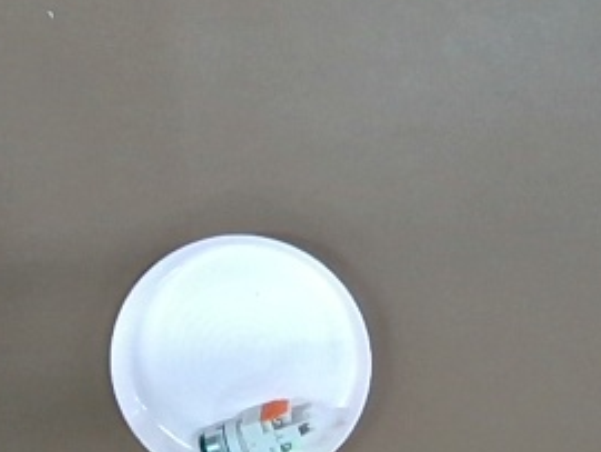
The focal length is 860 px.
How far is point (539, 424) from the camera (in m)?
0.63
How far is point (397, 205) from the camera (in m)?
0.61
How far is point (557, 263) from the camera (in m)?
0.61
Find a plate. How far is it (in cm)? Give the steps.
Pixel: (239, 319)
Endpoints: (152, 450), (330, 272)
Size in pixels = √((330 − 152)² + (450 − 272)²) = 252 px
True size ≈ 18.3 cm
Depth = focal length × true size / size in pixels = 860 × 18.3 / 252 = 62.5 cm
